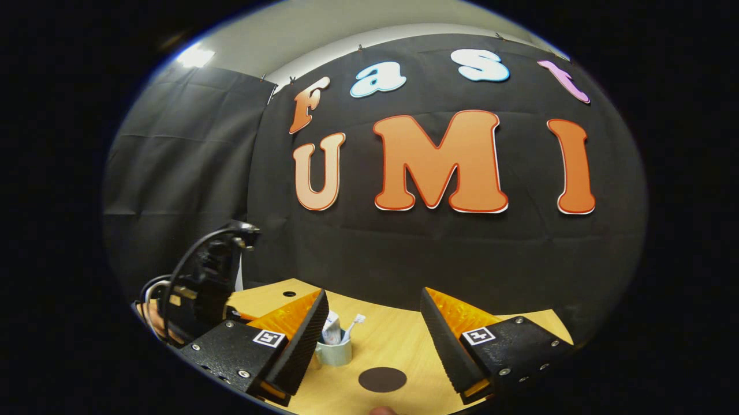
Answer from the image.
* **camera-to-point at column 434, row 319 distance:** 10 cm
* **the point at column 370, row 204 depth estimate:** 58 cm
* **the point at column 499, row 199 depth (from camera):** 37 cm
